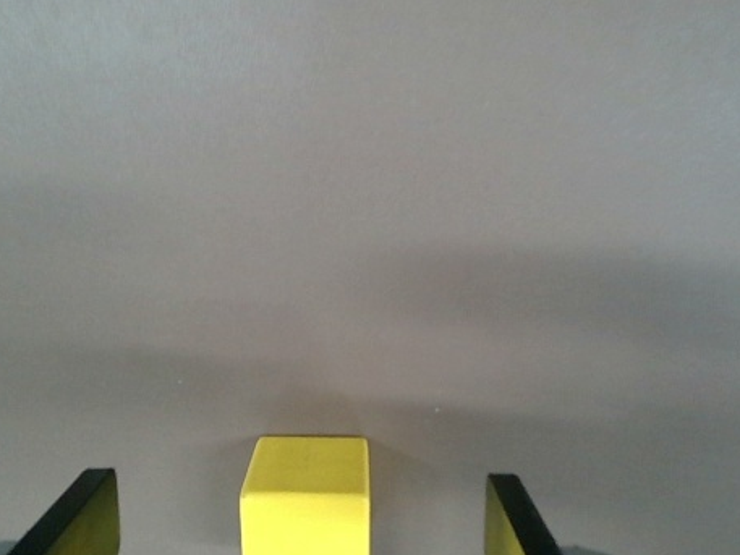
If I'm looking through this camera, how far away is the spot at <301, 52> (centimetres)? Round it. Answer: Around 25 cm.
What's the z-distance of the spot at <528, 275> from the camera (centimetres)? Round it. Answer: Somewhere near 27 cm.
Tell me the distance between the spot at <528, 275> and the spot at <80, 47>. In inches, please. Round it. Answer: It comes to 8 in.
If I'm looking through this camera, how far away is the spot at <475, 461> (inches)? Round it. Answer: It's about 11 in away.
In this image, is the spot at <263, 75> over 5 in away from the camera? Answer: yes
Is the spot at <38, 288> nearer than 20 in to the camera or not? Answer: yes
